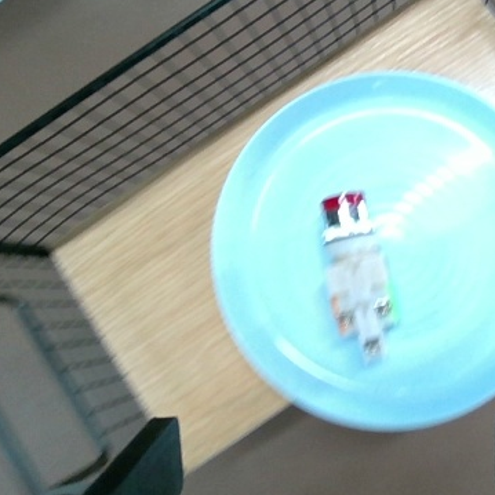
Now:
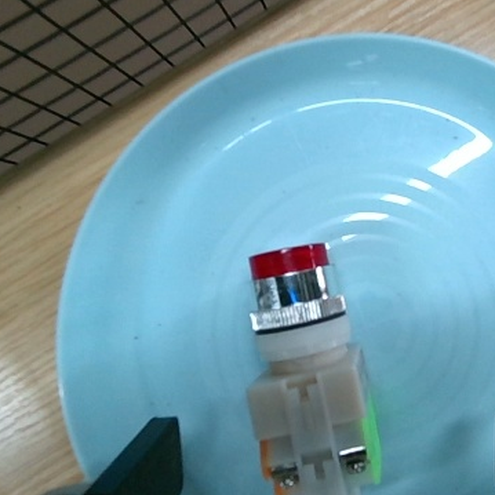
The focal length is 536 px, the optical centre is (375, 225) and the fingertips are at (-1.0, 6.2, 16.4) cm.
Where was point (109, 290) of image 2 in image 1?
[238, 225]
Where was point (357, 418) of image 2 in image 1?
[383, 284]
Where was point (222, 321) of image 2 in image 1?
[304, 242]
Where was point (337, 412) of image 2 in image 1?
[372, 281]
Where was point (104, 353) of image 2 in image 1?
[237, 262]
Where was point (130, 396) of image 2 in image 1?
[253, 285]
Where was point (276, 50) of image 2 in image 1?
[331, 82]
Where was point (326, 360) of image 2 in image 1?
[364, 255]
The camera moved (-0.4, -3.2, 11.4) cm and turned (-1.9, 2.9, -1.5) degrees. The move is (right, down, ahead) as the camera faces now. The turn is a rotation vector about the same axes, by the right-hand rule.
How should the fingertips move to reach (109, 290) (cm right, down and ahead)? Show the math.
Same point in image 1: (238, 225)
Lens distortion: small
Without the rotation = (238, 225) rotated by (1.9, -2.9, 1.5) degrees = (209, 203)
Shift in x = 209 − 109 = 100 px
Pixels from centre = 209 − 375 = -166 px
Depth = (focal length × move right − pixels from centre × move ahead) / shift = (536 × (-0.4) − (-166) × 11.4) / 100 = (-214.4 − (-1892.4)) / 100 = 1678 / 100 = 16.8 cm
Right of the camera = (x − centre x) × depth / focal length = (109 − 375) × 16.8 / 536 = -8.3 cm
Down from the camera = (y − centre y) × depth / focal length = (290 − 225) × 16.8 / 536 = 2.0 cm
Offset = (right, down, depth) − fingertips = (-8.3, 2.0, 16.8) − (-1.0, 6.2, 16.4) = (-7.3, -4.2, 0.4) cm
Is that point where the fingertips would close? no
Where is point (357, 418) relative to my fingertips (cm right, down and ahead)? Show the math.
Same point in image 1: (383, 284)
Lens distortion: small
Without the rotation = (383, 284) rotated by (1.9, -2.9, 1.5) degrees = (355, 266)
Shift in y = 266 − 418 = -152 px
Pixels from centre = 266 − 225 = 41 px
Depth = (focal length × move down − pixels from centre × move ahead) / shift = (536 × (-3.2) − 41 × 11.4) / (-152) = (-1715.2 − 467.4) / (-152) = -2182.6 / (-152) = 14.4 cm
Right of the camera = (x − centre x) × depth / focal length = (357 − 375) × 14.4 / 536 = -0.5 cm
Down from the camera = (y − centre y) × depth / focal length = (418 − 225) × 14.4 / 536 = 5.2 cm
Offset = (right, down, depth) − fingertips = (-0.5, 5.2, 14.4) − (-1.0, 6.2, 16.4) = (0.5, -1.0, -2.0) cm
Is that point where the fingertips would close? maybe
